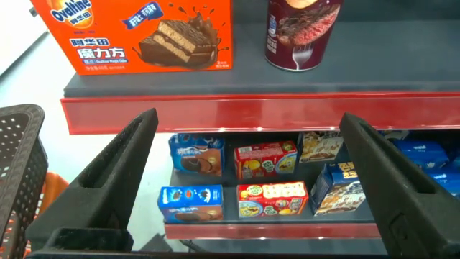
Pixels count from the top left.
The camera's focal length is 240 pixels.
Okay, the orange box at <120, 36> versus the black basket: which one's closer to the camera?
orange box
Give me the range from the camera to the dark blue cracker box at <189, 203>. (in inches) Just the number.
18.8
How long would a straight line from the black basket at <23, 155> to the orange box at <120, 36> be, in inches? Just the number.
7.0
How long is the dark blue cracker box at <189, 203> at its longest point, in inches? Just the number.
5.2
